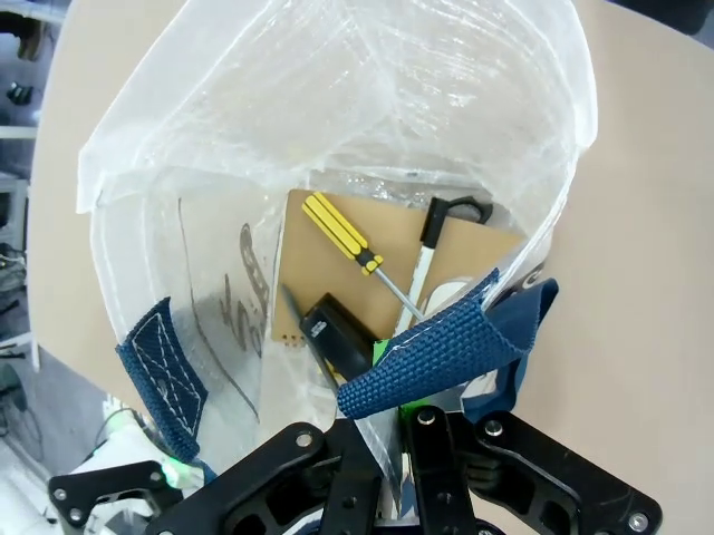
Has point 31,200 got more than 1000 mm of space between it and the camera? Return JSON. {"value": false}
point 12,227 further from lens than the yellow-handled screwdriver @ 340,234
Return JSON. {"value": true}
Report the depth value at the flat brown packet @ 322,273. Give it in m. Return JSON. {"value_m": 0.364}
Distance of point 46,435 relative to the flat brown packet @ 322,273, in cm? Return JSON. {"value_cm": 240.1}
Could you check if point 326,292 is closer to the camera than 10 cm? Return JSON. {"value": false}
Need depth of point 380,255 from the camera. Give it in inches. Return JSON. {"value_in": 13.7}
